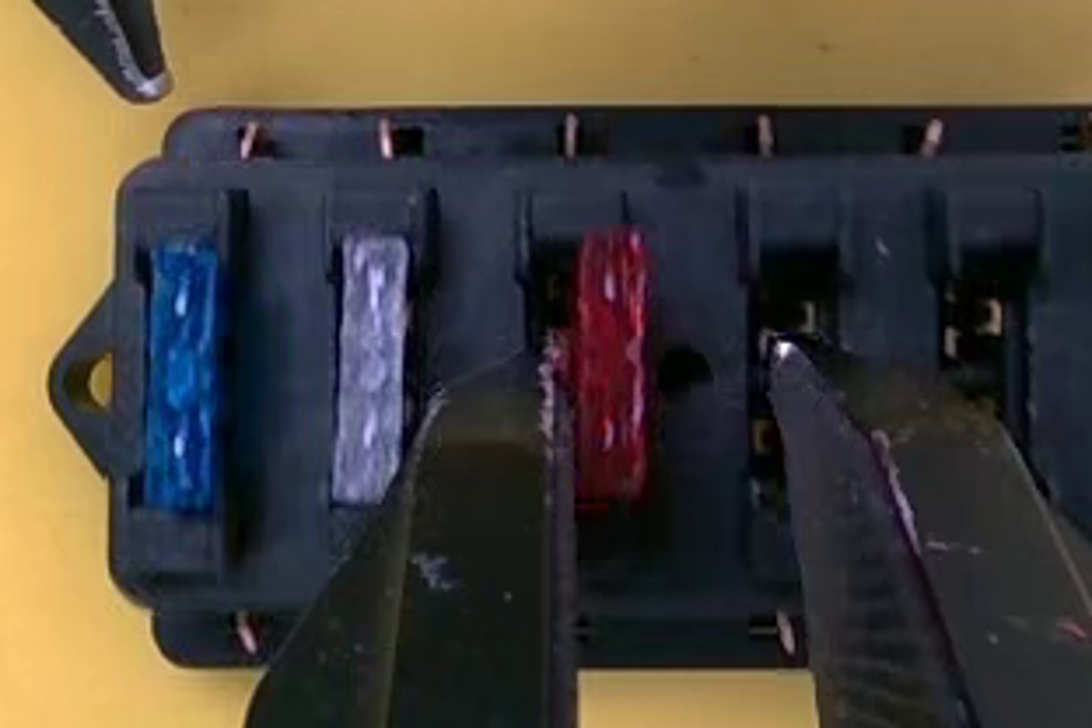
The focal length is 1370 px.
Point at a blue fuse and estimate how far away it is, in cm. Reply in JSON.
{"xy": [183, 372], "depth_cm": 11.0}
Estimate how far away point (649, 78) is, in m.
0.136
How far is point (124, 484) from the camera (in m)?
0.111
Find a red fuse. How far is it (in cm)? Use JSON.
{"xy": [610, 365], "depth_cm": 10.9}
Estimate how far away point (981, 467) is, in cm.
7.6
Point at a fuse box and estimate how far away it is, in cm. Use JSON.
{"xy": [677, 386], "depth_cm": 11.3}
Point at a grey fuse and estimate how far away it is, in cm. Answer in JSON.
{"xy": [376, 365], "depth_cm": 11.0}
